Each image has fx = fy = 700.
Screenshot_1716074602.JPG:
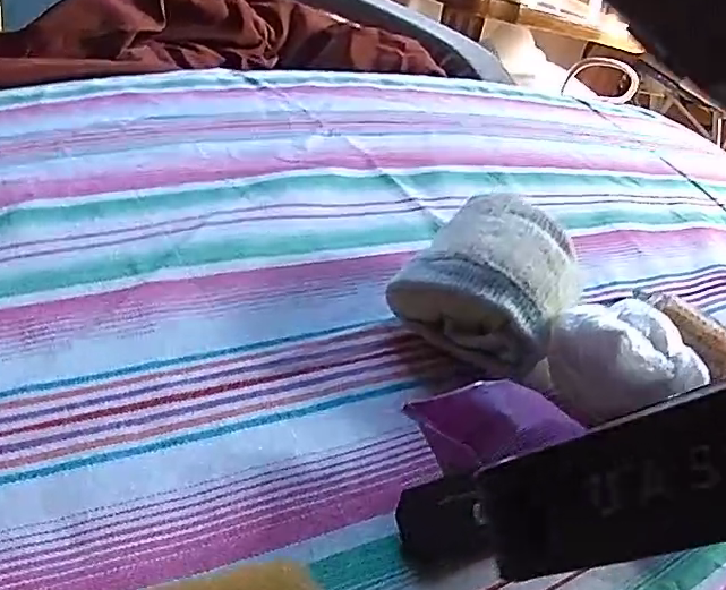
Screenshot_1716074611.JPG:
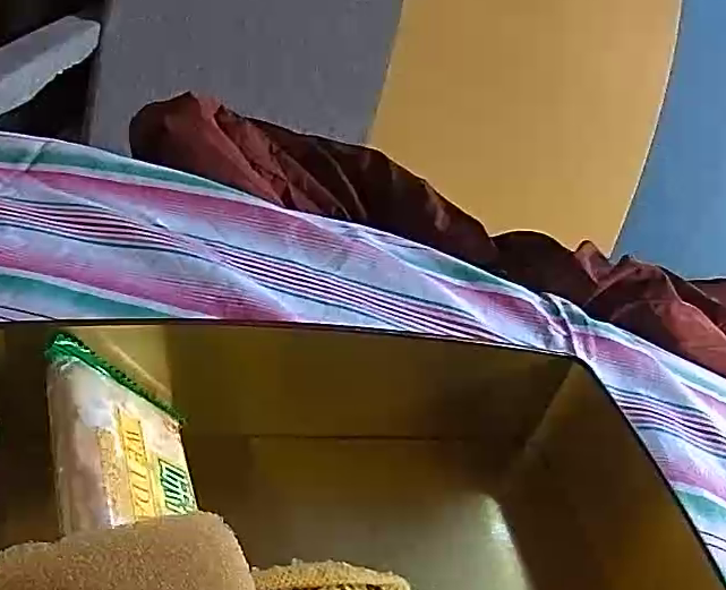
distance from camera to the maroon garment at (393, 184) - 21 inches.
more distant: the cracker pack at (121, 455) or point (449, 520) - Point (449, 520).
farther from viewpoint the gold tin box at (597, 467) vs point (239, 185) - Point (239, 185).
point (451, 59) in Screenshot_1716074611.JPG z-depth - 35 inches.
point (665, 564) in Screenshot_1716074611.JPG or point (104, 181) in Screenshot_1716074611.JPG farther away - Point (104, 181) in Screenshot_1716074611.JPG.
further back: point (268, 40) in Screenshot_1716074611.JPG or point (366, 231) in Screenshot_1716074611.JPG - Point (268, 40) in Screenshot_1716074611.JPG.
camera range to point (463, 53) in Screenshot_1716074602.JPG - 28 inches.
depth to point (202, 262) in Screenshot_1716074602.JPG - 10 inches.
